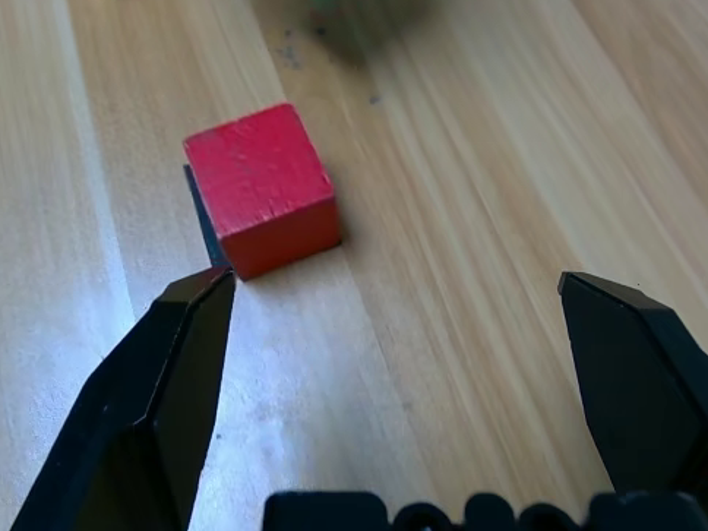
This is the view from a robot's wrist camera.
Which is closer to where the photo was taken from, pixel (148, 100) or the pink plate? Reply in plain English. I can't find the pink plate in this picture.
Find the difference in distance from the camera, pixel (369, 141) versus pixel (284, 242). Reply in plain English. Something like 0.039 m.
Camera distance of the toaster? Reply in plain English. I can't tell, because I don't see any toaster.
